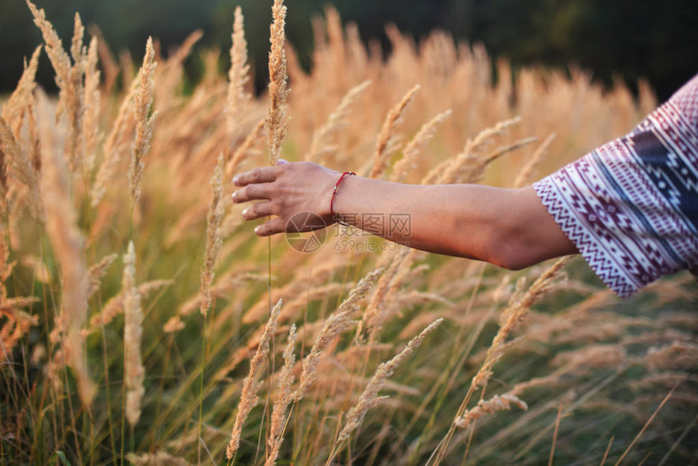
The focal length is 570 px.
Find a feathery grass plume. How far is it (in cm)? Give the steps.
Location: (67, 262)
Opposite edges: (43, 118), (84, 403)
Size in pixels = √((84 - 43)² + (403 - 118)²) = 288 px
Physical size ≈ 22.3 cm
Distance from the camera = focal length × physical size / size in pixels = 570 × 22.3 / 288 = 44.1 cm
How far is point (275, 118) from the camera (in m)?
0.684
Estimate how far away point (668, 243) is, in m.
0.552
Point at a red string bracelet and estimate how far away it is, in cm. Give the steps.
Location: (335, 194)
Opposite edges: (332, 217), (345, 171)
Size in pixels = √((345 - 332)² + (217 - 171)²) = 48 px
Physical size ≈ 5.8 cm
Distance from the camera = focal length × physical size / size in pixels = 570 × 5.8 / 48 = 68.9 cm
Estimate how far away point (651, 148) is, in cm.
55.3
